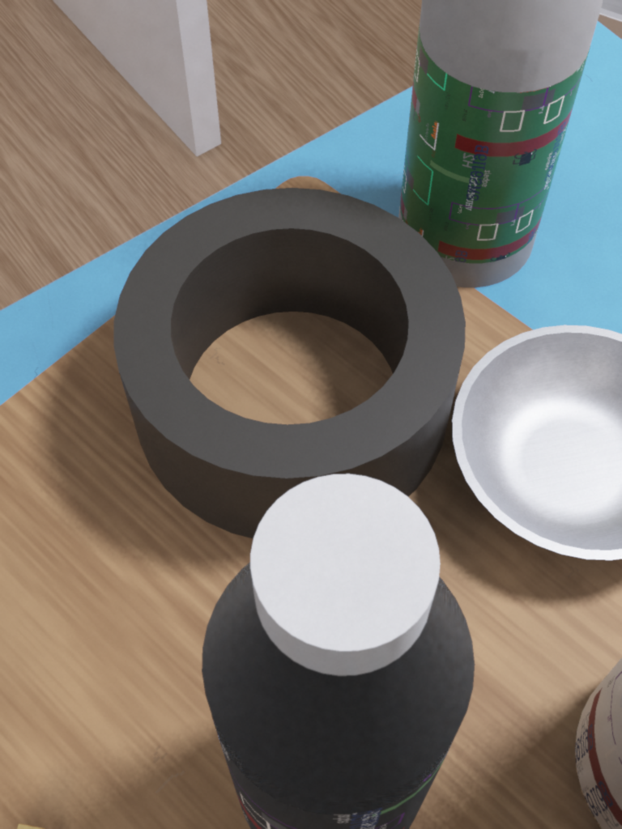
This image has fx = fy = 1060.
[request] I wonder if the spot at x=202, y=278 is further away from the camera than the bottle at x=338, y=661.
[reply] Yes
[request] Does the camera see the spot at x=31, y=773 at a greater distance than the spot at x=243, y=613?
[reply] Yes
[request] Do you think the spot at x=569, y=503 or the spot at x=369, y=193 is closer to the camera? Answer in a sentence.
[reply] Of the spot at x=569, y=503 and the spot at x=369, y=193, the one in front from the camera's view is the spot at x=569, y=503.
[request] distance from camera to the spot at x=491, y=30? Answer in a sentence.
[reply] From the look of it, the spot at x=491, y=30 is 30.3 cm from the camera.
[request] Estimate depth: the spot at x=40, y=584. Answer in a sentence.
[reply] Relative to the camera, the spot at x=40, y=584 sits at a depth of 34.4 cm.
